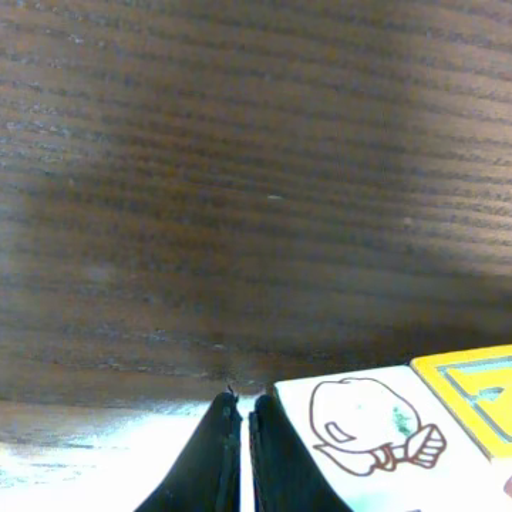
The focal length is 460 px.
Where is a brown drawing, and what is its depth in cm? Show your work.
Location: (373, 434)
Edges: (312, 427), (437, 427)
Apparent size = 437 - 312 = 125 px
True size ~ 2.3 cm
Distance = focal length * true size / apparent size = 460 * 2.3 / 125 = 8.5 cm
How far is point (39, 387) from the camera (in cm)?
9.8
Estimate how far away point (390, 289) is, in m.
0.107
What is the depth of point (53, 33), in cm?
8.5
